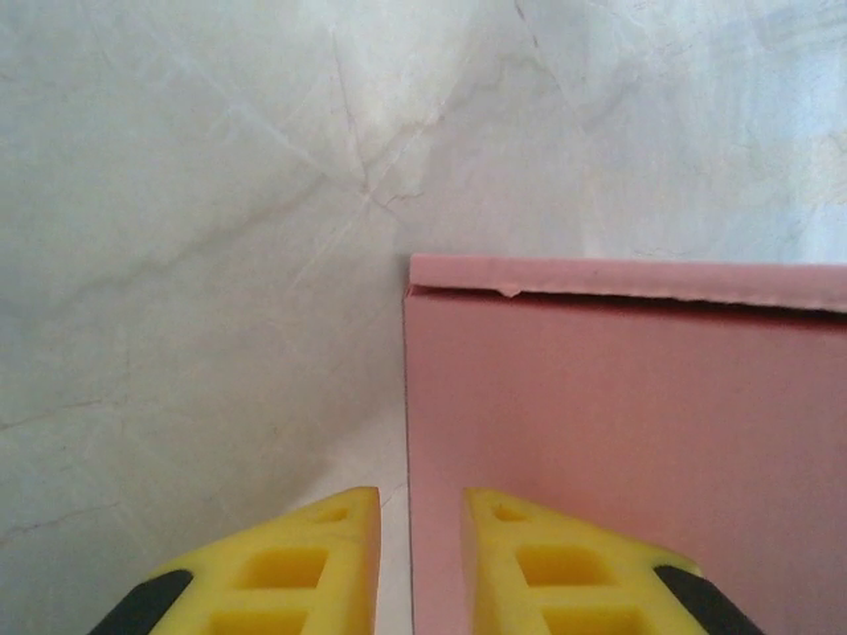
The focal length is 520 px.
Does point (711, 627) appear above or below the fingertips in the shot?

Below

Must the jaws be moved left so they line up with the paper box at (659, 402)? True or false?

False

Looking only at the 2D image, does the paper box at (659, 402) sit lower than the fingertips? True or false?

False

